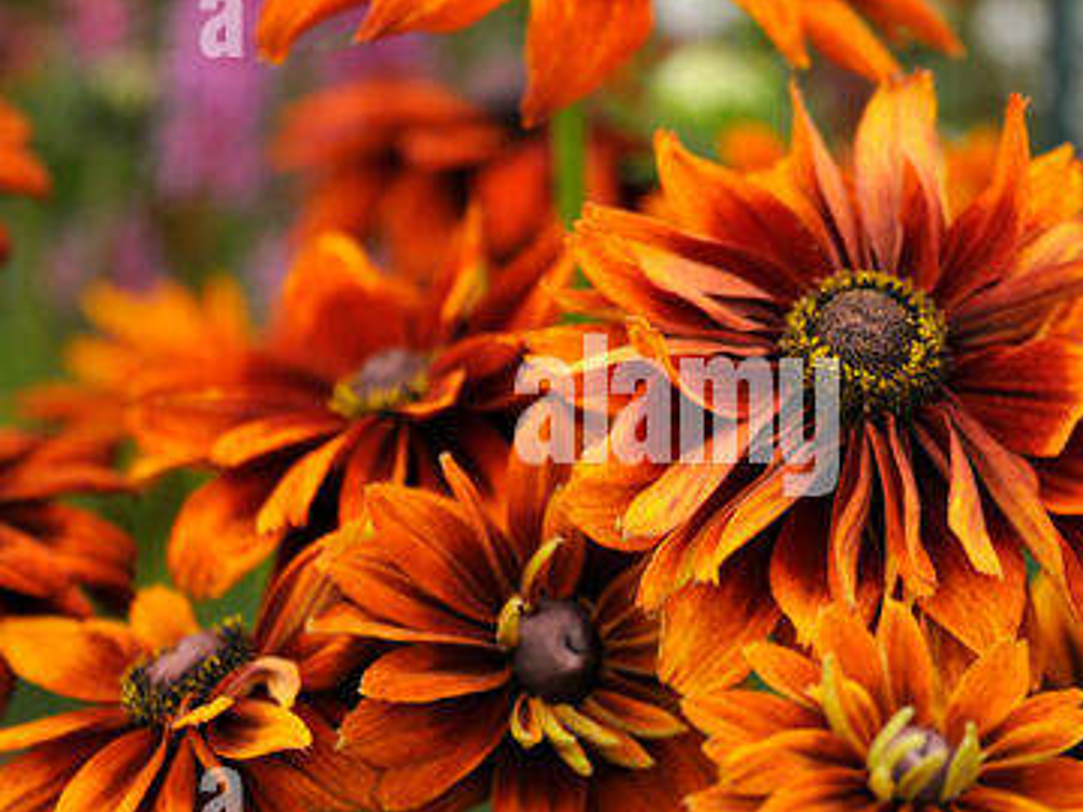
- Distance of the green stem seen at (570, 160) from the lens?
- 409 millimetres
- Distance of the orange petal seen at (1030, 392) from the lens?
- 334 millimetres
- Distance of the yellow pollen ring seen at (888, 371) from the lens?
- 337 millimetres
